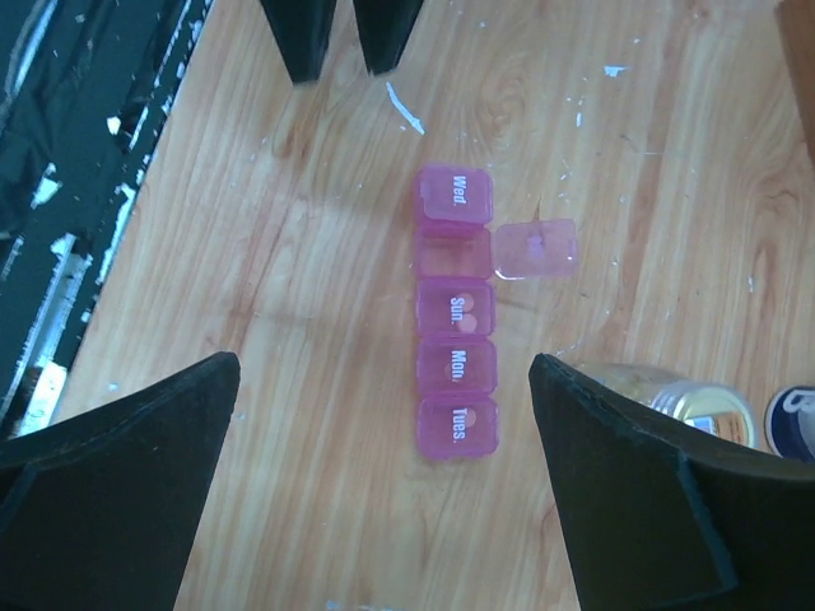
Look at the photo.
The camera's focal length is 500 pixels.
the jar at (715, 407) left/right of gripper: right
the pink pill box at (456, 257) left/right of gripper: right
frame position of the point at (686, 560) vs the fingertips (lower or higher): lower
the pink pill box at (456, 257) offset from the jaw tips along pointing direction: 10.9 centimeters
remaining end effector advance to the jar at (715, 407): 0.8 centimeters
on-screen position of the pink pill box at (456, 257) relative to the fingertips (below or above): above
